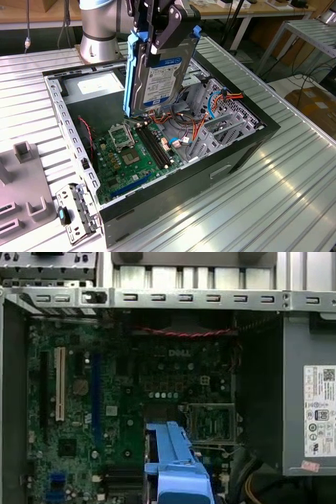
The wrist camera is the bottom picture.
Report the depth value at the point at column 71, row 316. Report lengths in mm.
Around 431 millimeters.

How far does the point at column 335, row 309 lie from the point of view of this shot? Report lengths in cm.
Around 31.3 centimeters.

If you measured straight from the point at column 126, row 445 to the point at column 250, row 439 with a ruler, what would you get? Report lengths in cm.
Around 14.5 centimeters.

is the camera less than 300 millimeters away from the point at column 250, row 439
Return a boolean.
False

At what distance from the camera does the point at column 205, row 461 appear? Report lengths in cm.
Around 46.4 centimeters.

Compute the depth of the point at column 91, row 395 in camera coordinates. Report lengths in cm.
Around 44.8 centimeters.

